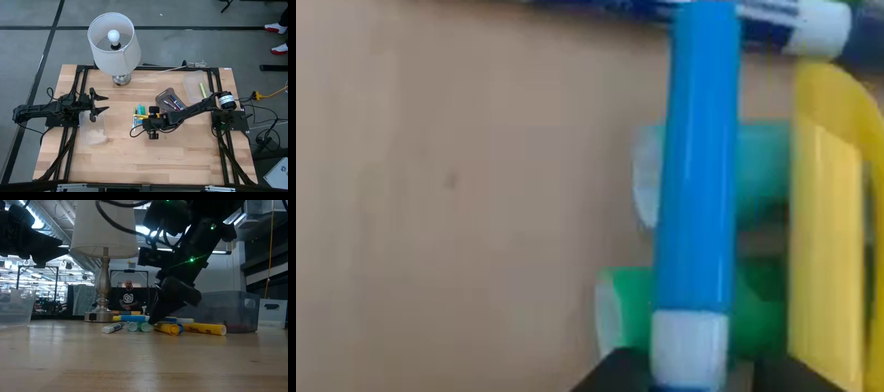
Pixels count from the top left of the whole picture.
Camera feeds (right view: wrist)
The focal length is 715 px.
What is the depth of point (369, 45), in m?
0.118
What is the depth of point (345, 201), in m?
0.114
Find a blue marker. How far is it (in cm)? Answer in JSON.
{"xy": [697, 165], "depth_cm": 10.4}
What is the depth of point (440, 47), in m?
0.121
